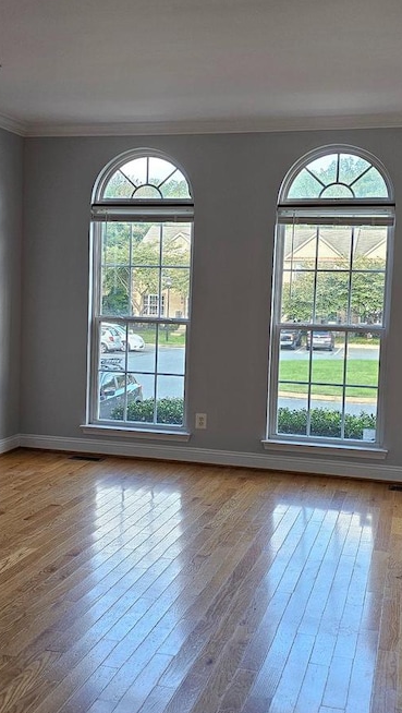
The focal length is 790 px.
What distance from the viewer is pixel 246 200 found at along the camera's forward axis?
6094mm

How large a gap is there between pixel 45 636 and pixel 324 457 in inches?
134

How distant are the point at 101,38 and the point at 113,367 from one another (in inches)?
121

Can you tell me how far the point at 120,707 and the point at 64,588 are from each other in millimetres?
1080

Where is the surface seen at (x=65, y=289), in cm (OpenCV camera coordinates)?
(-112, -56, 655)

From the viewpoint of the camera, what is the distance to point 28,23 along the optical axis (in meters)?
3.85

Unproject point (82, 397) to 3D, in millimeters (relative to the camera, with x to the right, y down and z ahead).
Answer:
(-992, 342, 6572)

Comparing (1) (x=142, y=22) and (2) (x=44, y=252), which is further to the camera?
(2) (x=44, y=252)

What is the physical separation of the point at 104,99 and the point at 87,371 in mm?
2199

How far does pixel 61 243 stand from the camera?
6535 millimetres

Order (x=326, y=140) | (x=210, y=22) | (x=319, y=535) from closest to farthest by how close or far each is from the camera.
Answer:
(x=210, y=22), (x=319, y=535), (x=326, y=140)

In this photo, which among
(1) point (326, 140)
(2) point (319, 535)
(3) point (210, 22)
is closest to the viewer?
(3) point (210, 22)

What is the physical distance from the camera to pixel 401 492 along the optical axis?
18.6 feet

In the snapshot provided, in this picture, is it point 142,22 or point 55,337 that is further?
point 55,337

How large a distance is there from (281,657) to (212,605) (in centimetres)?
54

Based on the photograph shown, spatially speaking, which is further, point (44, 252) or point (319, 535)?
point (44, 252)

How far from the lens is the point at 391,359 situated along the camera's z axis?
5908 millimetres

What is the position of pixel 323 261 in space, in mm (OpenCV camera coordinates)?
(928, -726, 6064)

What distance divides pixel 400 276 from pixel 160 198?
6.46ft

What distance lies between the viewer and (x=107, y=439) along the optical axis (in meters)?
6.54

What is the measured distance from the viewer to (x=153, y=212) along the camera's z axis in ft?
20.8

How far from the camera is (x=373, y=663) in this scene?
2.97 metres

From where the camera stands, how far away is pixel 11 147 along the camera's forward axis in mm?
6339
